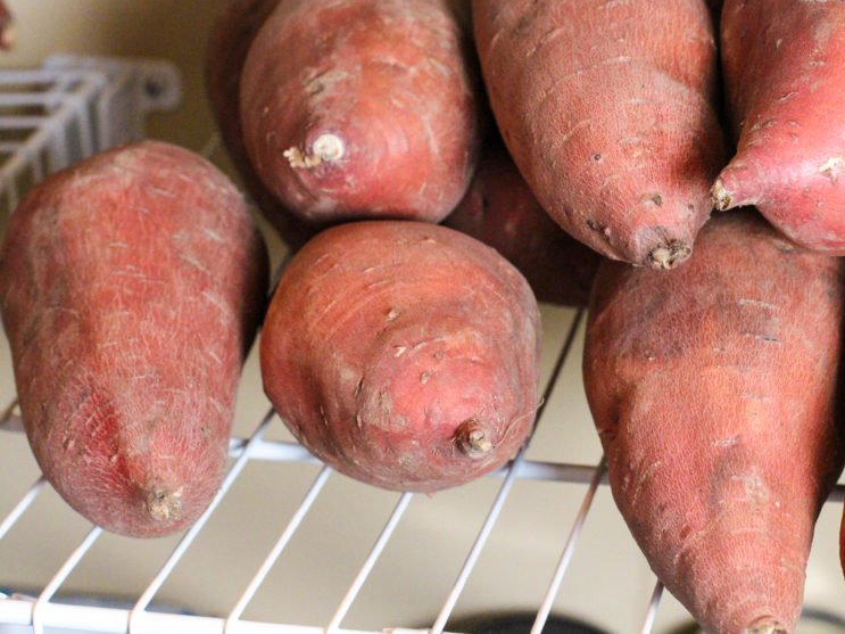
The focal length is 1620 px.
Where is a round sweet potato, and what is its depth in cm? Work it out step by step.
Position in the image: (402, 353)
Edges: (279, 283), (530, 428)
Size in the image = sqrt((530 - 279)^2 + (428 - 283)^2) = 290 px
Actual size ≈ 8.3 cm
Distance = focal length * actual size / size in the image = 1620 * 8.3 / 290 = 46.4 cm
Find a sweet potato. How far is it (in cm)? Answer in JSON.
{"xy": [610, 57], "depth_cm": 47.3}
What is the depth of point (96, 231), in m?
0.49
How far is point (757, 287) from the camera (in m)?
0.47
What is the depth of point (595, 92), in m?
0.46
